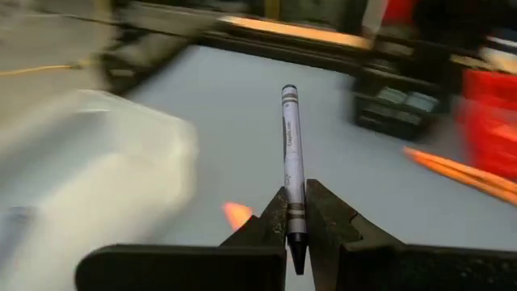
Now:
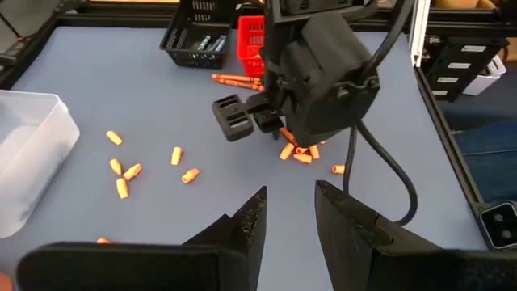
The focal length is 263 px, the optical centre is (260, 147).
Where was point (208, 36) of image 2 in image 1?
[390, 90]
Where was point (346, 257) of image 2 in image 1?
on the gripper
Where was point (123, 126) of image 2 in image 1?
[251, 199]
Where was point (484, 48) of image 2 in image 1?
out of view
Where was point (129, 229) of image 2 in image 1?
out of view
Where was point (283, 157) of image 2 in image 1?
out of view
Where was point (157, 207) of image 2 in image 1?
out of view
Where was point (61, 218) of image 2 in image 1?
out of view
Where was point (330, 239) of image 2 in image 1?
on the gripper
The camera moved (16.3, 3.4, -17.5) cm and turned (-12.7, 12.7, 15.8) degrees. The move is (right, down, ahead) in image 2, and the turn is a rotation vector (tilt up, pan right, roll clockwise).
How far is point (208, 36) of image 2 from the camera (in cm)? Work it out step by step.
In image 1: (390, 90)
Lens distortion: small
Corrected for the turn = (390, 90) rotated by (12.7, -12.7, -15.8) degrees = (304, 5)
Disparity in x = 304 - 208 = 96 px
Pixels from centre = 304 - 260 = 44 px
Depth = (focal length · move right - pixels from centre · move ahead) / disparity = (263 · 16.3 - 44 · (-17.5)) / 96 = (4286.9 - (-770)) / 96 = 5056.9 / 96 = 52.7 cm
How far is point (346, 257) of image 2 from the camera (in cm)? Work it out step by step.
In image 1: it moves with the camera, so can't triangulate
Depth by eye ≈ 7.3 cm
